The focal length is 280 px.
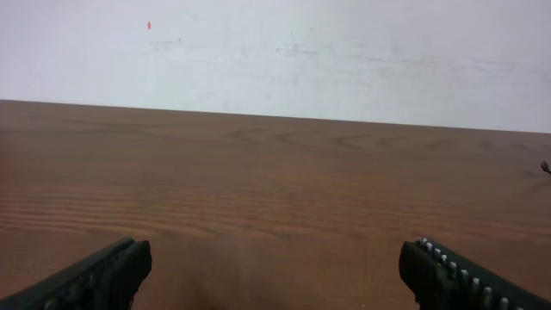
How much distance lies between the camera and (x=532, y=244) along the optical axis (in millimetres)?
352

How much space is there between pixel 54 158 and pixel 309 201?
38.1cm

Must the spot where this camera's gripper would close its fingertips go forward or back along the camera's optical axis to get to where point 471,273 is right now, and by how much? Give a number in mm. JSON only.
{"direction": "back", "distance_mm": 26}

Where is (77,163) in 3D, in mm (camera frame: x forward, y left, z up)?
(409, 295, -11)

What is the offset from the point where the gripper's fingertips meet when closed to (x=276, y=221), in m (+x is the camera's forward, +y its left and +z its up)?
(0.249, 0.000, -0.048)

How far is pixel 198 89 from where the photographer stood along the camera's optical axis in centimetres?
58.7

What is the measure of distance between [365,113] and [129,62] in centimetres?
50.9

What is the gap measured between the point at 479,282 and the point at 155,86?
0.62 metres

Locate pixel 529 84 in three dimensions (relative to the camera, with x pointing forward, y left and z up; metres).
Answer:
(0.630, -0.574, 0.161)

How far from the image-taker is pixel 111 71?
55.7 cm

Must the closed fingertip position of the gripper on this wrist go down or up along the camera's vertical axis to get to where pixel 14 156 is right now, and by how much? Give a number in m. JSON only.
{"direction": "up", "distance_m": 0.033}

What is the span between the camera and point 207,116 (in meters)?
0.59

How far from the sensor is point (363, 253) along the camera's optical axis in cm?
31.4

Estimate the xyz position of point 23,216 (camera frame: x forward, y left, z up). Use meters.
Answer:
(0.314, 0.288, -0.069)

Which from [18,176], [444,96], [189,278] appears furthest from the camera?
[444,96]

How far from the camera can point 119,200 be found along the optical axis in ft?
1.15

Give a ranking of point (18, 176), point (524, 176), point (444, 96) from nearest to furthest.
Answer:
point (18, 176)
point (524, 176)
point (444, 96)

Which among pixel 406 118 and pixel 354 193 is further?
pixel 406 118

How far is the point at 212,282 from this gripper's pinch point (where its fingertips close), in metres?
0.20

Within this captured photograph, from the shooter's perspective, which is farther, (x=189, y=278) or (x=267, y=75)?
(x=267, y=75)

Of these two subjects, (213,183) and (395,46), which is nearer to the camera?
(213,183)

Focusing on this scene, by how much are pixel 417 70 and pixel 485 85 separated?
0.17 metres

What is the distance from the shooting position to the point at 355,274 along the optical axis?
0.951 feet

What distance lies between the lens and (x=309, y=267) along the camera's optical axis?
0.958 ft

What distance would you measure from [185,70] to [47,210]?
0.35 meters

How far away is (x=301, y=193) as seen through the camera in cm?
39.7

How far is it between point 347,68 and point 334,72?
0.03 metres
